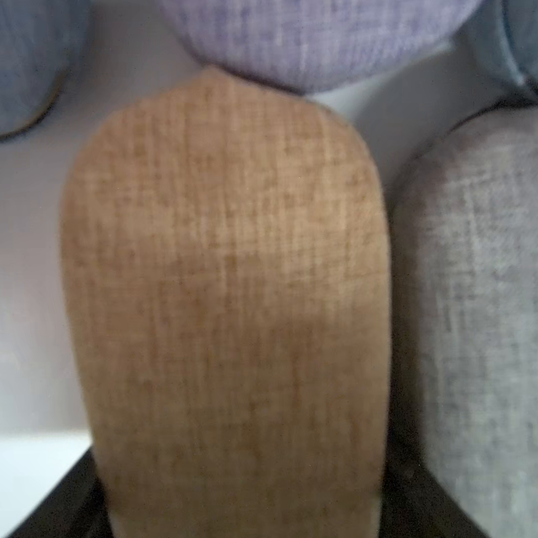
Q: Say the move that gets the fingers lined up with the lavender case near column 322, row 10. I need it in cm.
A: Right: 1.2 cm, then up: 9.4 cm.
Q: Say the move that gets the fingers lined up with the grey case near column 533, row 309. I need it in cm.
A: Right: 5.6 cm, then up: 4.7 cm.
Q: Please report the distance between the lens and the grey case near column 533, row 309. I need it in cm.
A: 6.6 cm.
